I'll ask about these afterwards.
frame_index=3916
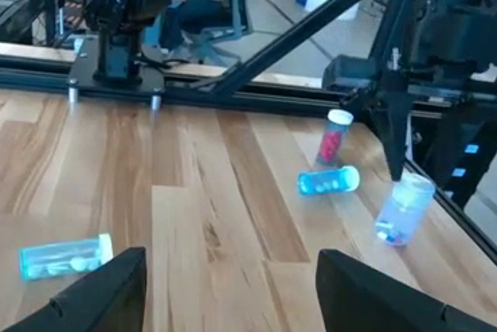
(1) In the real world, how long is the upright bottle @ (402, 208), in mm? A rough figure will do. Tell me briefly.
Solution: Probably 68 mm.
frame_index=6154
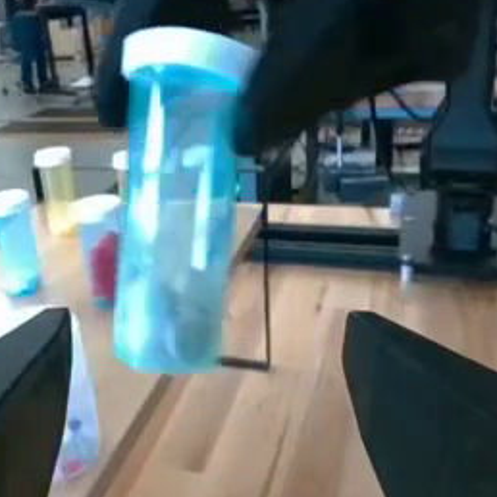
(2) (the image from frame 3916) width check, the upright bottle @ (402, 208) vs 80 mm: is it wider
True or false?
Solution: False.
